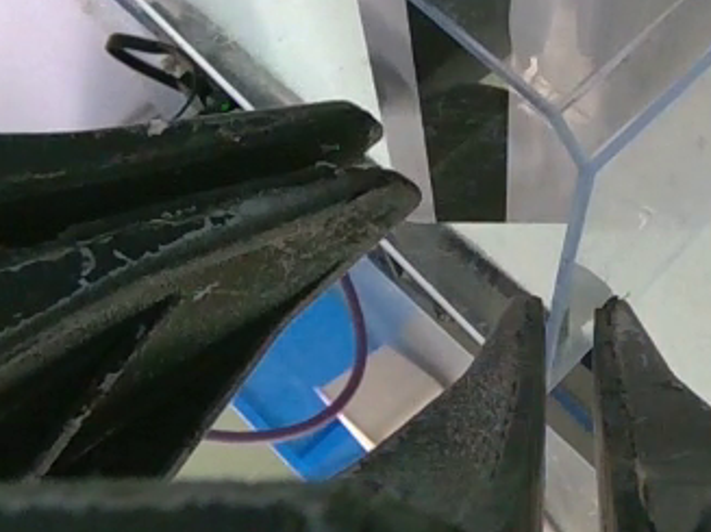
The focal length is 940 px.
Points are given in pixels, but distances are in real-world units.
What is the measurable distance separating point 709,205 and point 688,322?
0.223 ft

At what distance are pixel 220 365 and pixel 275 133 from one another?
3.5 cm

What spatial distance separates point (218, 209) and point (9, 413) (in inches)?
1.33

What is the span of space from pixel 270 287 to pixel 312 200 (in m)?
0.015

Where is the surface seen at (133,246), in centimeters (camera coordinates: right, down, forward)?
(-2.5, -0.3, 11.8)

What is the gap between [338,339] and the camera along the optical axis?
2.324 feet

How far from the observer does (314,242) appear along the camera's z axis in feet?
0.426

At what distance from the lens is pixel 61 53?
79.2cm

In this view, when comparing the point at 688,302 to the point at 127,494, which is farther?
the point at 688,302

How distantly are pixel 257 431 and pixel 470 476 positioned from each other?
2.081 ft

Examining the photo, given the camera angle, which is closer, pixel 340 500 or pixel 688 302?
pixel 340 500

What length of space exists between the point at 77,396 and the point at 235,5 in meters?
0.310

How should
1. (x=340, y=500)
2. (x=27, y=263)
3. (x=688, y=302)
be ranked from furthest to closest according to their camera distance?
(x=688, y=302)
(x=27, y=263)
(x=340, y=500)

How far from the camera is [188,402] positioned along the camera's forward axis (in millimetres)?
146

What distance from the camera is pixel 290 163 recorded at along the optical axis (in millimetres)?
135

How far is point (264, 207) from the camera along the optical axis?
12.4cm

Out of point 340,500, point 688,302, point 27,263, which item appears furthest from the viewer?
point 688,302

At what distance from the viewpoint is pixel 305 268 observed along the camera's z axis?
13.4 cm

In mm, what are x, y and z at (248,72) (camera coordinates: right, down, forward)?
(-50, -95, 476)

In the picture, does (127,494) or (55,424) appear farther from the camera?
(55,424)

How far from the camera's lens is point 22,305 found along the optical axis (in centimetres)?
11.2

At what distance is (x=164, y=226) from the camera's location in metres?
0.120

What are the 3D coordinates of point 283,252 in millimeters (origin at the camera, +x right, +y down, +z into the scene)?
(-9, -2, 128)
